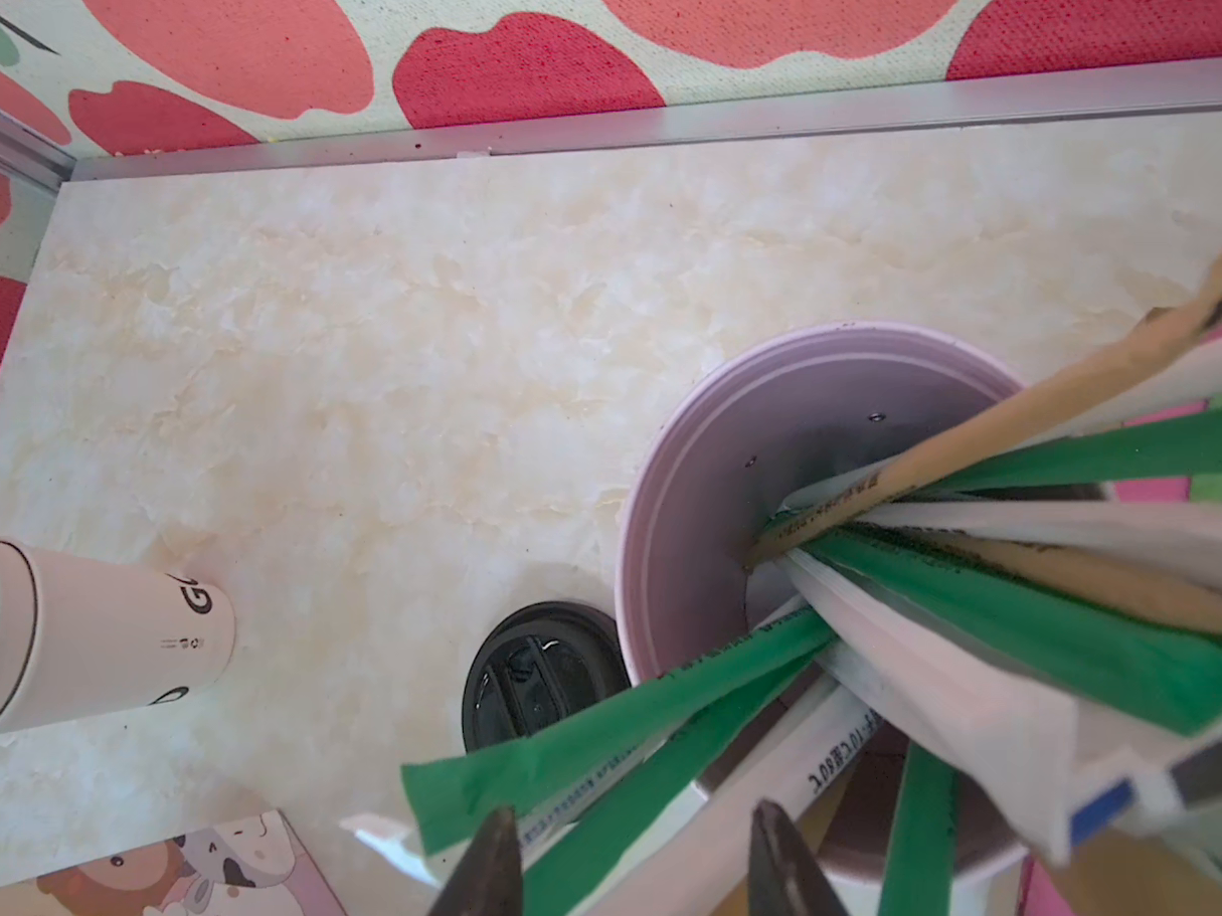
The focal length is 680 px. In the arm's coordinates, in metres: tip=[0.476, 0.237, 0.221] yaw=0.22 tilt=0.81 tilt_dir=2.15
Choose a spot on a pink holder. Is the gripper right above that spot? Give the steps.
Pink holder: pixel (702, 467)
Going straight down, the gripper lands at: (669, 821)
Offset right in the image ≈ -0.006 m, ignoring height (the point only appears right of the landing spot because of the viewpoint)
Offset up in the image ≈ 0.071 m
Image right, in the arm's axes = (cos(yaw), sin(yaw)) = (cos(0.22), sin(0.22)) = (0.976, 0.218)
Image up, in the arm's axes = (-sin(yaw), cos(yaw)) = (-0.218, 0.976)
Move = offset right × image right + offset up × image up = -0.006 × (0.976, 0.218) + 0.071 × (-0.218, 0.976) = (-0.021, 0.068) m
Target = tip + move = (0.476, 0.237) + (-0.021, 0.068) = (0.455, 0.305) m
Length of the move = √((-0.021)² + 0.068²) = 0.071 m
Lined up (within 0.02 m)? 0.071 ≥ 0.02, so no
